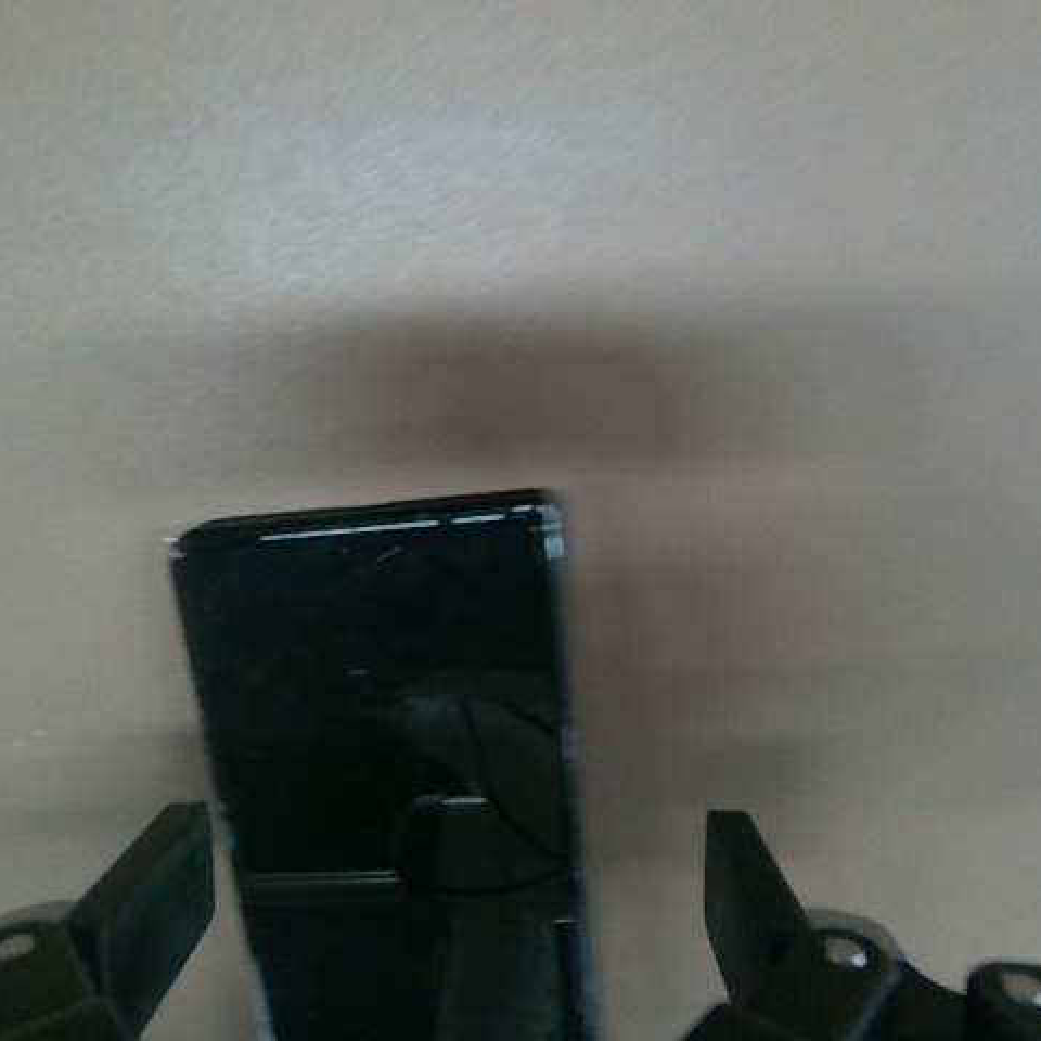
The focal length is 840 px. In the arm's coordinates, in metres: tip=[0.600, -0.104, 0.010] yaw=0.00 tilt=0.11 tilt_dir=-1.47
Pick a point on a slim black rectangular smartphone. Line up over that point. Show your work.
Slim black rectangular smartphone: at (378, 662)
Spot straight below the gripper: (466, 825)
Gap right in the image ≈ -0.016 m
Gap up in the image ≈ 0.035 m
Image right, in the arm's axes = (cos(yaw), sin(yaw)) = (cos(0.00), sin(0.00)) = (1.000, 0.000)
Image up, in the arm's axes = (-sin(yaw), cos(yaw)) = (0.000, 1.000)
Move = gap right · image right + gap up · image up = -0.016 · (1.000, 0.000) + 0.035 · (0.000, 1.000) = (-0.016, 0.035) m
Target = tip + move = (0.600, -0.104) + (-0.016, 0.035) = (0.584, -0.069) m
Length of the move = √((-0.016)² + 0.035²) = 0.038 m
Lined up already (within 0.02 m)? 0.038 ≥ 0.02, so no
